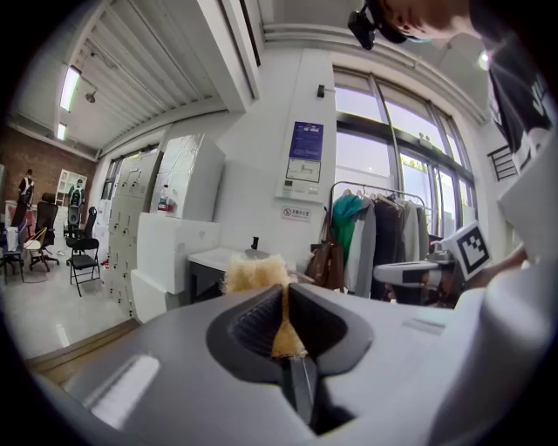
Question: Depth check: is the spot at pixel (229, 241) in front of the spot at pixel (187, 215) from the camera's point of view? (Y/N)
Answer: N

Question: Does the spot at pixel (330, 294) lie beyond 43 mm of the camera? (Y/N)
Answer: Y

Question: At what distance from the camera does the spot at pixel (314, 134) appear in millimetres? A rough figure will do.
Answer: Approx. 1152 mm

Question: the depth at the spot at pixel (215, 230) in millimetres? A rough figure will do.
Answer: Approx. 1107 mm

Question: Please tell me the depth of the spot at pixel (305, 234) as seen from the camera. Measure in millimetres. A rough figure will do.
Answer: Approx. 1123 mm

